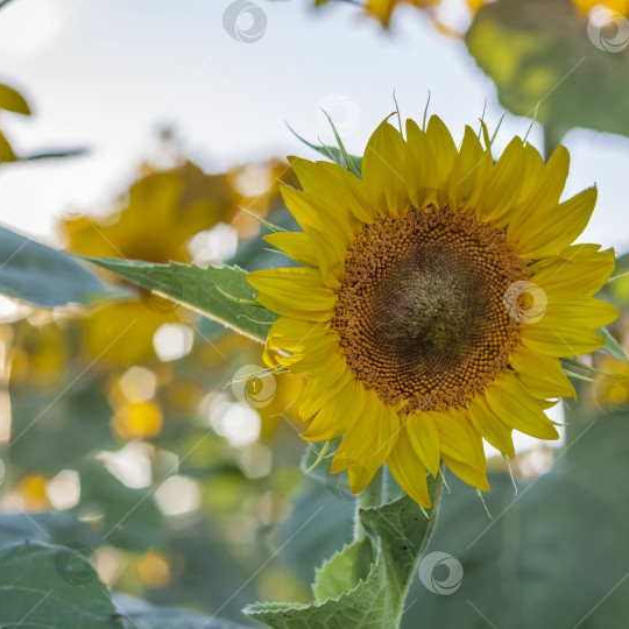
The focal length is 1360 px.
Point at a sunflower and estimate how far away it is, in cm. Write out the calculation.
Location: (433, 302)
Endpoints: (353, 490), (514, 141)
Size in the image = sqrt((514 - 353)^2 + (490 - 141)^2) = 384 px
Physical size ≈ 18.2 cm
Depth = focal length * physical size / size in the image = 1360 * 18.2 / 384 = 64.5 cm
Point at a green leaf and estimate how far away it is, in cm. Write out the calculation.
Location: (199, 290)
Endpoints: (87, 258), (274, 318)
Size in the image = sqrt((274 - 87)^2 + (318 - 258)^2) = 196 px
Physical size ≈ 9.4 cm
Depth = focal length * physical size / size in the image = 1360 * 9.4 / 196 = 65.2 cm
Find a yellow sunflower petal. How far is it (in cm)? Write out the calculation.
Location: (386, 170)
Endpoints: (383, 121), (388, 213)
Size in the image = sqrt((388 - 383)^2 + (213 - 121)^2) = 92 px
Physical size ≈ 4.2 cm
Depth = focal length * physical size / size in the image = 1360 * 4.2 / 92 = 62.1 cm
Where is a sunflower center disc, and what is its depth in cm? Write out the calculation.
Location: (428, 308)
Endpoints: (407, 408), (446, 210)
Size in the image = sqrt((446 - 407)^2 + (408 - 210)^2) = 202 px
Physical size ≈ 9.7 cm
Depth = focal length * physical size / size in the image = 1360 * 9.7 / 202 = 65.3 cm
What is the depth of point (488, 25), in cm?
104.9
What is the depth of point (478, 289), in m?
0.66
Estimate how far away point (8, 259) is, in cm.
86.3
